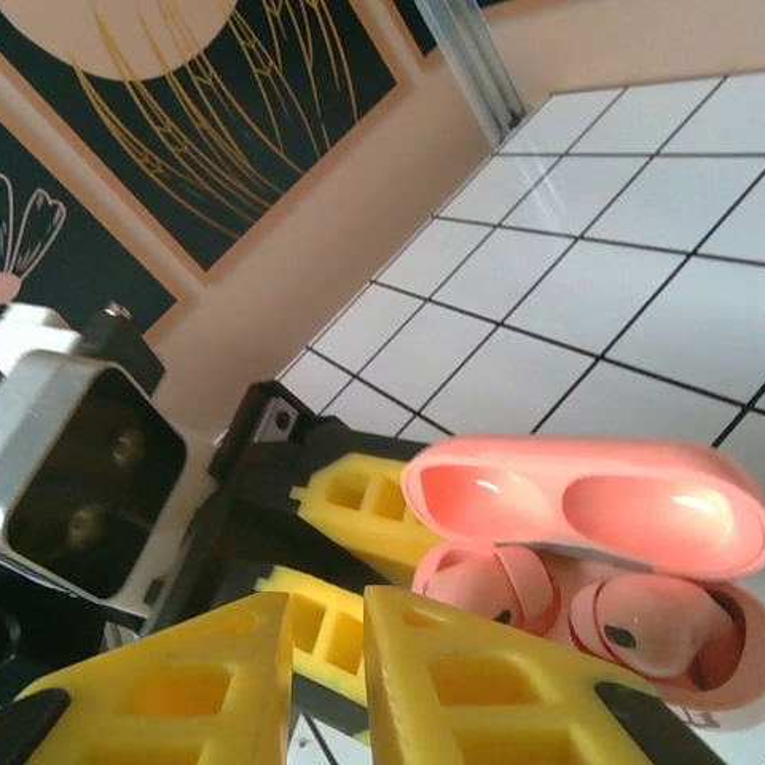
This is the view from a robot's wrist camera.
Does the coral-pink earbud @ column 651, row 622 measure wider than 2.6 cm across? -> no
